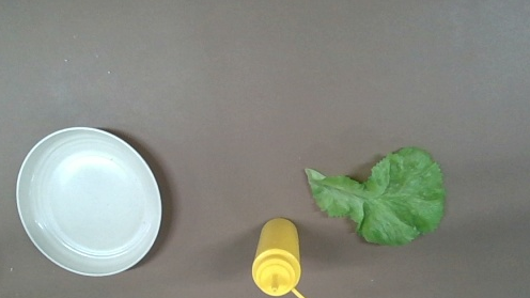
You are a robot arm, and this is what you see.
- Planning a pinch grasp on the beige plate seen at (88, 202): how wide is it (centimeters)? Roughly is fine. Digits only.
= 20
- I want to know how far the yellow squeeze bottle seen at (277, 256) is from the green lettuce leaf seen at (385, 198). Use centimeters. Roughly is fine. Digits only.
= 18
